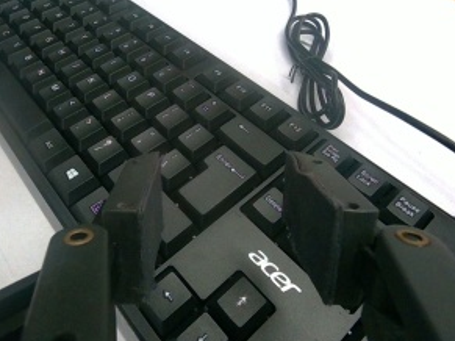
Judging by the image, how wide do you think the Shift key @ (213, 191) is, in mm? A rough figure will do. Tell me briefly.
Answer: Maybe 20 mm.
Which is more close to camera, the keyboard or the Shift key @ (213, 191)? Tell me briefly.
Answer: The Shift key, I think.
